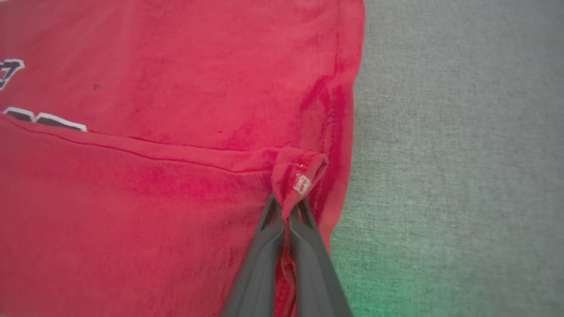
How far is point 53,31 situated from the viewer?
6.59 inches

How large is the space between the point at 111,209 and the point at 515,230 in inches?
8.03

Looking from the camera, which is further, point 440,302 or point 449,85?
point 449,85

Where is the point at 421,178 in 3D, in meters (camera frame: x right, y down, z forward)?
(0.071, 0.010, 0.109)

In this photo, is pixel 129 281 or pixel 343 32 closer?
pixel 129 281

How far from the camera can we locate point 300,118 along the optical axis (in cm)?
12.1

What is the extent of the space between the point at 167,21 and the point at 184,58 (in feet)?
0.135

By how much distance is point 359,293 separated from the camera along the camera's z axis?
3.69 inches

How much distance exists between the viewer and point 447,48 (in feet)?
0.460

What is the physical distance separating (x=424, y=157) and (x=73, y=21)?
28.2 centimetres

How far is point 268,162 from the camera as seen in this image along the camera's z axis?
10.7 centimetres

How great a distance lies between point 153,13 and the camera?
0.161m

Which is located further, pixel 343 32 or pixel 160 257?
pixel 343 32

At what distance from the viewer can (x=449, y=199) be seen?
0.105 metres

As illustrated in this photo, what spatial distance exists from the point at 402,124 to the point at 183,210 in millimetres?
127

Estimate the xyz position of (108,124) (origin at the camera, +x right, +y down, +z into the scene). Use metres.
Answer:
(-0.104, -0.020, 0.127)

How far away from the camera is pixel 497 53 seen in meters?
0.138

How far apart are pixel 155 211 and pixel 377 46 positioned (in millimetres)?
167

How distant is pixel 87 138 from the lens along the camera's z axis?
12.1cm

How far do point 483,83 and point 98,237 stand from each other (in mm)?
234

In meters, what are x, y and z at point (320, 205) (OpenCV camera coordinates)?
(0.018, 0.022, 0.102)
